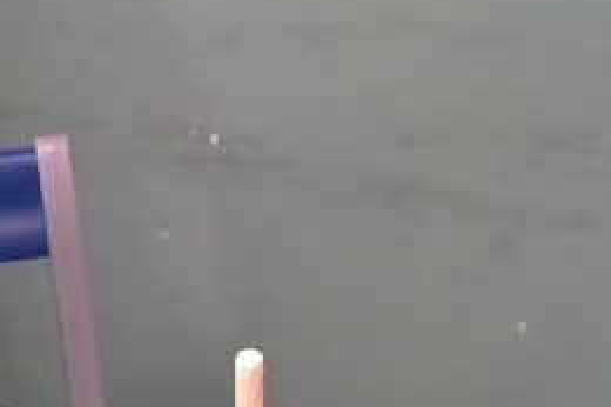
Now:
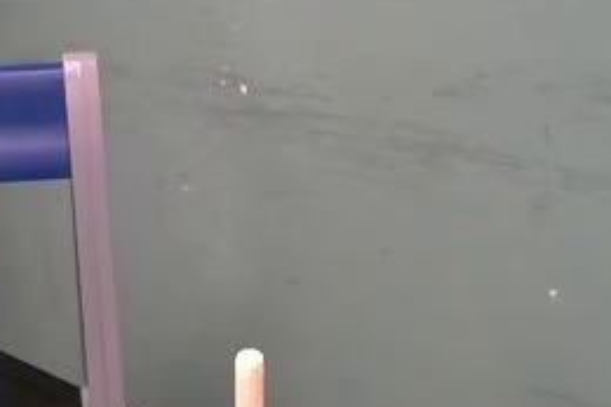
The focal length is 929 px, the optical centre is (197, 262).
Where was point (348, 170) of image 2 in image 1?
[320, 216]
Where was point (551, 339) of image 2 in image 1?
[523, 372]
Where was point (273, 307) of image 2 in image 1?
hidden
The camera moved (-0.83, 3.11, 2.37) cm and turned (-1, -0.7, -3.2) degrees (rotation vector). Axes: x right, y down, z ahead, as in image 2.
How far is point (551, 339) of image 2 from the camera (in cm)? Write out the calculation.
In image 1: (523, 372)
Lens distortion: small
Corrected for the turn = (523, 372) rotated by (1, 0.7, 3.2) degrees = (529, 374)
Parallax in y = 374 − 339 = 35 px
Pixels from centre = 374 − 262 = 112 px
Depth = (focal length × move down − pixels from centre × move ahead) / parallax = (929 × 3.11 − 112 × 2.37) / 35 = (2889.19 − 265.44) / 35 = 2623.75 / 35 = 75.0 cm
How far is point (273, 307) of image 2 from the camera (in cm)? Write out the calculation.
In image 1: hidden, so can't triangulate
Depth by eye ≈ 94.7 cm
